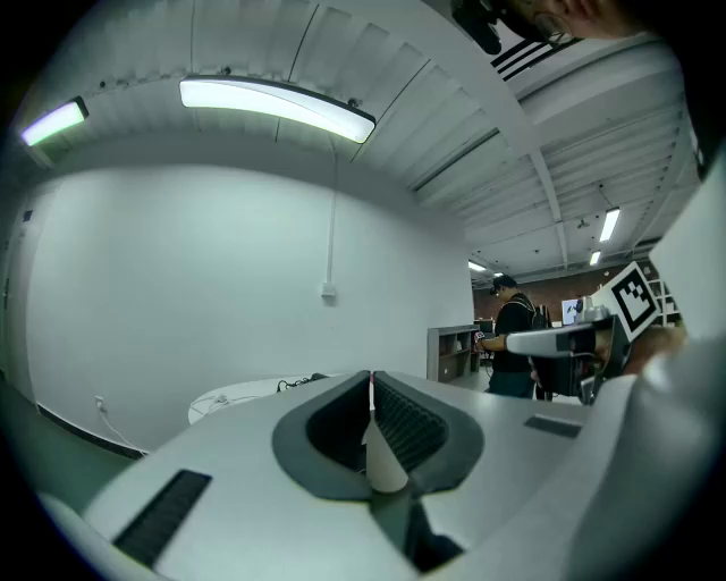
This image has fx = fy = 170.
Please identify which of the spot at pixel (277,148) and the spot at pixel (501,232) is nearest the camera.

the spot at pixel (277,148)

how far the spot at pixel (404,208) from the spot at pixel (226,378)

2.04 m

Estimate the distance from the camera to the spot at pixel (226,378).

0.78 m

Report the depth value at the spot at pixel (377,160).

1.40 m

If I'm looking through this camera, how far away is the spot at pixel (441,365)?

1.56 m

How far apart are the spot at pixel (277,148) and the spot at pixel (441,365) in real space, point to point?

2.49 m

